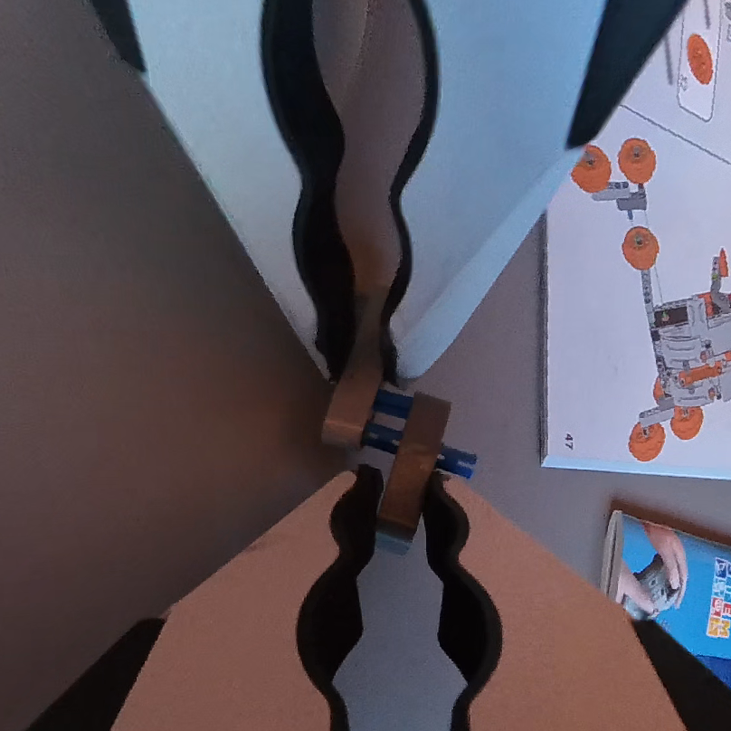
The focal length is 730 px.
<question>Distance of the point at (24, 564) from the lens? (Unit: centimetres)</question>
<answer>It's 12.1 centimetres away.</answer>
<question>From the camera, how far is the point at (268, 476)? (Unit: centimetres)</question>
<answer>Roughly 14.7 centimetres.</answer>
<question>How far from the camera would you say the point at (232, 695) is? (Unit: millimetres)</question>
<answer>It's 78 millimetres away.</answer>
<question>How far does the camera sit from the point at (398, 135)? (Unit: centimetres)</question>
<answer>Around 18.2 centimetres.</answer>
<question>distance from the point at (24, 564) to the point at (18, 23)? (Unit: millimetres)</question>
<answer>I'd say 89 millimetres.</answer>
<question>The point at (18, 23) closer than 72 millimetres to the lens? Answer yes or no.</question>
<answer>No</answer>
